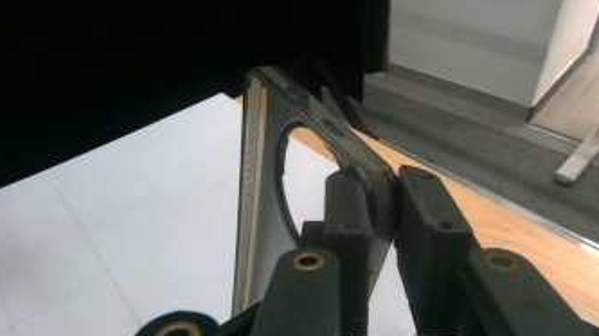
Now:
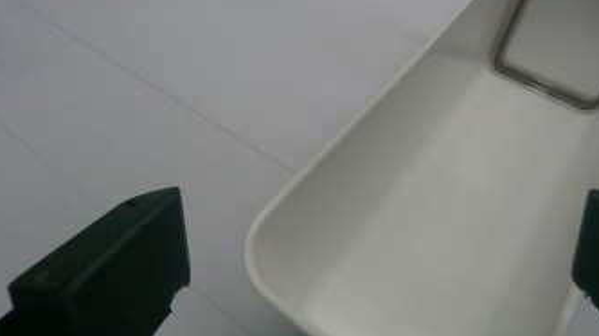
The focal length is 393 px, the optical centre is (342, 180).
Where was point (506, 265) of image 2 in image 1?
out of view
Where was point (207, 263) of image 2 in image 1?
out of view
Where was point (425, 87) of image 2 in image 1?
out of view
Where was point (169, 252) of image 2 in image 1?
on the gripper
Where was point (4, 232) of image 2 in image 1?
out of view
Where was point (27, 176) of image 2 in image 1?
out of view
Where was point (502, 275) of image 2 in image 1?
out of view
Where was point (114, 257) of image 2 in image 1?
on the gripper
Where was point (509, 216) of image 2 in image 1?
out of view
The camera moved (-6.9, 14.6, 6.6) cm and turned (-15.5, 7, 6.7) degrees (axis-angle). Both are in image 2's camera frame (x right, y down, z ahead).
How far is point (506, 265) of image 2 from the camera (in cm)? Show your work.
Same point in image 1: out of view, so can't triangulate
Depth by eye ≈ 22.2 cm
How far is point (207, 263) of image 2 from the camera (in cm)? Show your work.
Same point in image 1: out of view, so can't triangulate
Depth by eye ≈ 22.8 cm
